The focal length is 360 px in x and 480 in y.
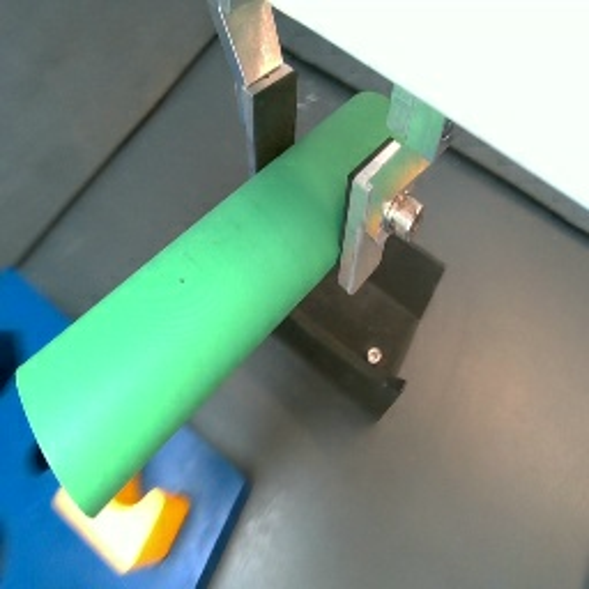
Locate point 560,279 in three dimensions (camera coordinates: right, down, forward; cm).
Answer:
(24.9, -1.2, 32.6)

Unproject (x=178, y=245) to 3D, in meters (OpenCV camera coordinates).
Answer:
(-0.038, -0.014, 0.127)

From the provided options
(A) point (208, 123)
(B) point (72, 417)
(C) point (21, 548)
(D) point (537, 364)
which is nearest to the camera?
(B) point (72, 417)

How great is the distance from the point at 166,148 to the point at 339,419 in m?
0.274

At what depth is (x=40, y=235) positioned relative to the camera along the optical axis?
34.4 cm

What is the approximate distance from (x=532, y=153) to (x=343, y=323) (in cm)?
24.8

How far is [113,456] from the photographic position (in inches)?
3.99

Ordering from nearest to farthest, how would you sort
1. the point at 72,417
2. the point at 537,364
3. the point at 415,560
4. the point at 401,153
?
1. the point at 72,417
2. the point at 401,153
3. the point at 415,560
4. the point at 537,364

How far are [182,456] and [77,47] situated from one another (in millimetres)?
313

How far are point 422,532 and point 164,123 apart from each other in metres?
0.384

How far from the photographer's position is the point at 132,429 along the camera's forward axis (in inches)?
4.06

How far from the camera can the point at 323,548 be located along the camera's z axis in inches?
10.26

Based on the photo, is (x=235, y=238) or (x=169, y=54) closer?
(x=235, y=238)

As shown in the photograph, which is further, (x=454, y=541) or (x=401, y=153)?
(x=454, y=541)

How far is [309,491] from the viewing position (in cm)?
27.3

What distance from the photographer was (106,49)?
36.1cm

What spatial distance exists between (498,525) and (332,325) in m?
0.166

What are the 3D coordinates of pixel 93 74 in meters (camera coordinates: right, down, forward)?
(-0.194, -0.166, 0.356)

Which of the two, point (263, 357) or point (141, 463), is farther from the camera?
point (263, 357)

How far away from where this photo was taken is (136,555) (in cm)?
17.3

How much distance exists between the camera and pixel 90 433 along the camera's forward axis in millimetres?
98

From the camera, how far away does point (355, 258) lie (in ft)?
0.431
